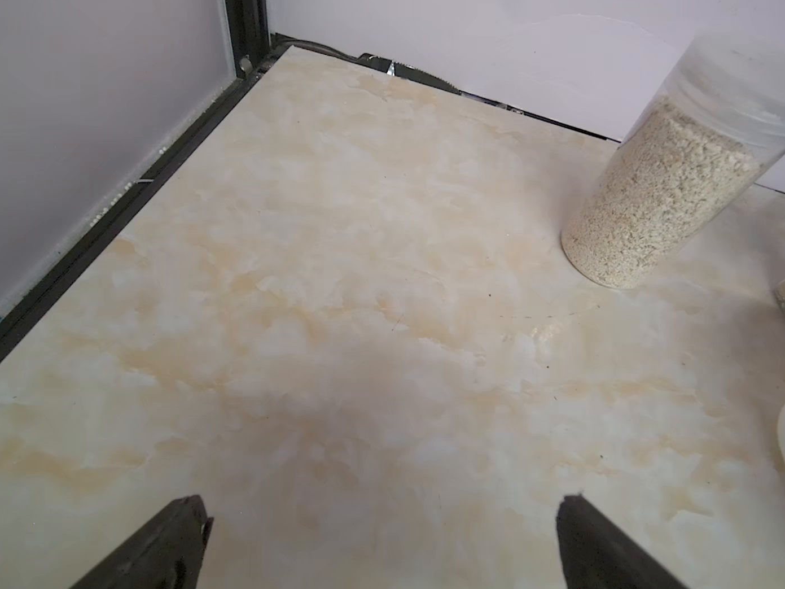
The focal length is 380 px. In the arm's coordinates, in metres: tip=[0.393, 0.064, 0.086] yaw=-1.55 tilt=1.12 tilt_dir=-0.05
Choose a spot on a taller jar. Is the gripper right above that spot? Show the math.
Taller jar: at (739, 99)
Going straight down, the gripper lands at: (348, 556)
Offset right in the image ≈ 0.157 m
Offset up in the image ≈ 0.150 m
Image right, in the arm's axes = (cos(yaw), sin(yaw)) = (cos(-1.55), sin(-1.55)) = (0.021, -1.000)
Image up, in the arm's axes = (-sin(yaw), cos(yaw)) = (1.000, 0.021)
Move = offset right * image right + offset up * image up = 0.157 * (0.021, -1.000) + 0.150 * (1.000, 0.021) = (0.153, -0.154) m
New position = tip + move = (0.393, 0.064) + (0.153, -0.154) = (0.546, -0.090) m
Distance to move = sqrt(0.153^2 + (-0.154)^2) = 0.217 m
Lined up (within 0.02 m)? 0.217 >= 0.02, so no
